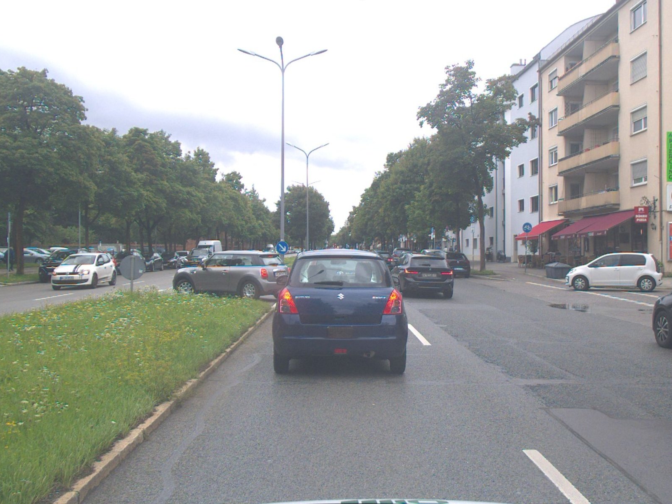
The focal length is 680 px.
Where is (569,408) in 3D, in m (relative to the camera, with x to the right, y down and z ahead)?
(2.28, 1.46, 6.56)

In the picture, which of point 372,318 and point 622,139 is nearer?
point 372,318

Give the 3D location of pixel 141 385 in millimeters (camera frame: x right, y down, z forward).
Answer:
(-1748, 1143, 6178)

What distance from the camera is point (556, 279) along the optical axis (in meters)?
33.8

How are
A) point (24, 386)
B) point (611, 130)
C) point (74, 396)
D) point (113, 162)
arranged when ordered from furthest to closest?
point (113, 162), point (611, 130), point (24, 386), point (74, 396)

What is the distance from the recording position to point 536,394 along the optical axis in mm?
7332

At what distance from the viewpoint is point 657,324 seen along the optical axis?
11659 millimetres

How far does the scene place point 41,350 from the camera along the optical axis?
28.3 feet

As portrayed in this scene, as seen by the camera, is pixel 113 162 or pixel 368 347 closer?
pixel 368 347

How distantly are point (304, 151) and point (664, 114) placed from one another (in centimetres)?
3423

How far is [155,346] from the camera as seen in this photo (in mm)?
8465

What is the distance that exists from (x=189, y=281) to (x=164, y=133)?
45493mm

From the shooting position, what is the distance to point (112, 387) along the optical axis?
646 centimetres

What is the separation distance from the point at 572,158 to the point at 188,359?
42.0m

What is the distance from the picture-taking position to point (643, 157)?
3604 cm

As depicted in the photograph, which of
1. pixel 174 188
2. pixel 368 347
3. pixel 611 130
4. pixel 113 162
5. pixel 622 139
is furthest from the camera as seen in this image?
pixel 174 188

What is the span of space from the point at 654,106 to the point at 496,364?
3061cm

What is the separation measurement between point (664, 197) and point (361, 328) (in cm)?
3068

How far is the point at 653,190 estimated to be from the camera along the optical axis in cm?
3492

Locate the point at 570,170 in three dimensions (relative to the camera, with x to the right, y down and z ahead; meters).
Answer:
(15.84, -5.28, 45.37)

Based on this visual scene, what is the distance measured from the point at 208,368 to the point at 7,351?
256 cm

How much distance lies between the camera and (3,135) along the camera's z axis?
123ft

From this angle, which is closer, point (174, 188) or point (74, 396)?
point (74, 396)
